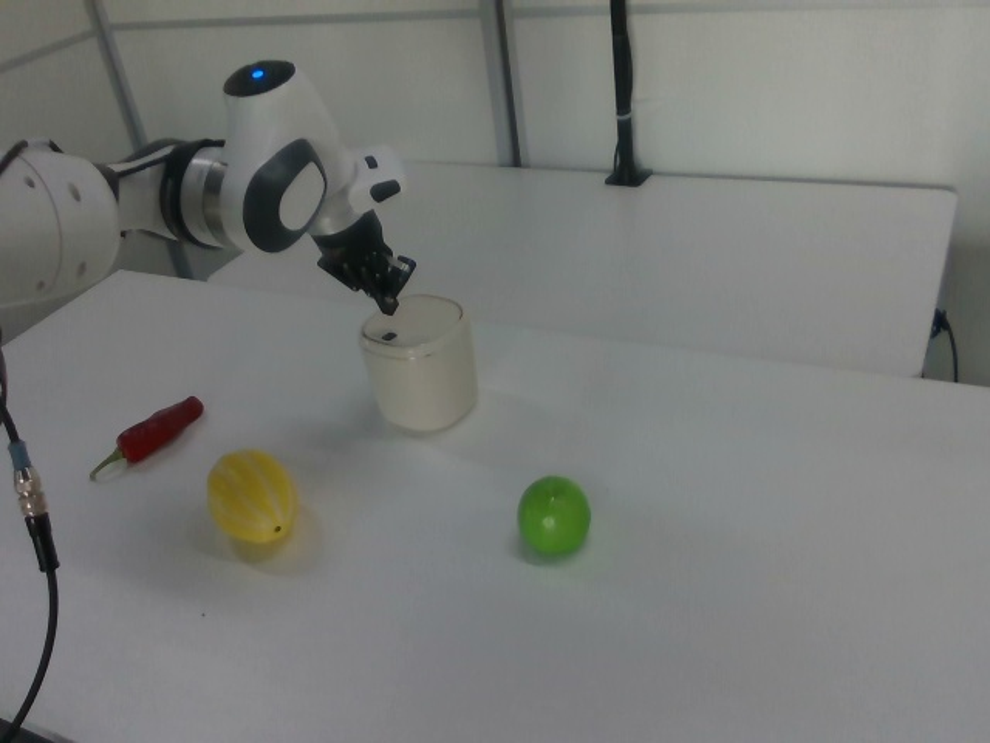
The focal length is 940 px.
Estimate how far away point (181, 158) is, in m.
0.887
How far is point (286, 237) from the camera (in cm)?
88.3
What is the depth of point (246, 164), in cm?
85.3
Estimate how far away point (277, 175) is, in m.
0.857
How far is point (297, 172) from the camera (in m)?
0.869
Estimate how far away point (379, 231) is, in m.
1.044
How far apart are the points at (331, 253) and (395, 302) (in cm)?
13.6
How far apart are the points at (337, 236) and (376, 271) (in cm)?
8.3
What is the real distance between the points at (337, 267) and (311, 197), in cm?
22.8
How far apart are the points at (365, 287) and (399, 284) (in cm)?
5.9
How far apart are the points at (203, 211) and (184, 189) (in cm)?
2.8
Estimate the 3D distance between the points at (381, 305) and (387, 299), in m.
0.016
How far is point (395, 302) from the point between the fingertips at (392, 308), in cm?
2.2
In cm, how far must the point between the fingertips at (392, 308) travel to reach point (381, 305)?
2.2
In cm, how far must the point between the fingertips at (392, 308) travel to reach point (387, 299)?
3.2
